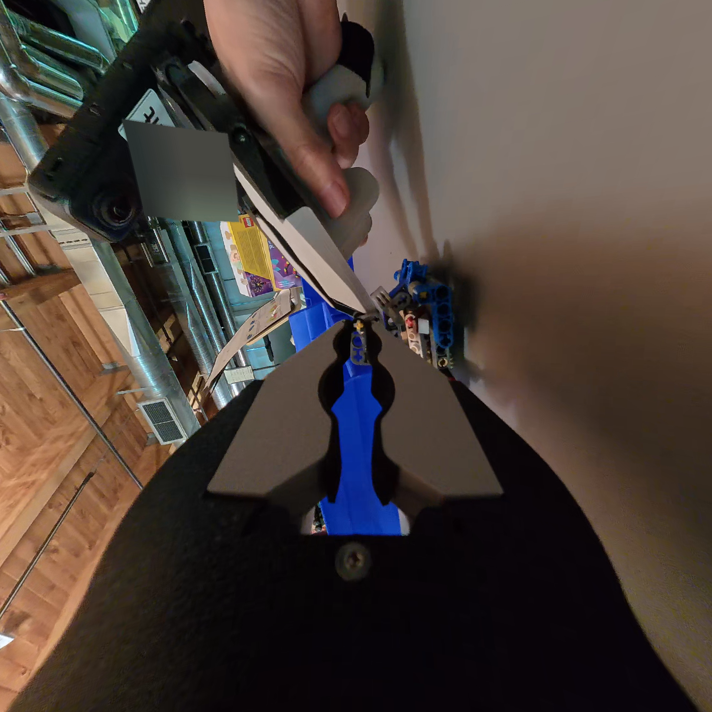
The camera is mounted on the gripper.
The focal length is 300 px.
Checking the spot at (379, 240) against the yellow-and-purple box at (258, 258), the farther from the camera turns out to be the yellow-and-purple box at (258, 258).
The spot at (61, 311) and the yellow-and-purple box at (258, 258) sit about 4290 mm from each other.
The distance from the camera to the spot at (61, 311) is 3398 mm.
The spot at (688, 603) is at a depth of 75 mm.
In terms of distance to the camera, between the spot at (409, 258) and the spot at (288, 368) the larger belongs to the spot at (409, 258).
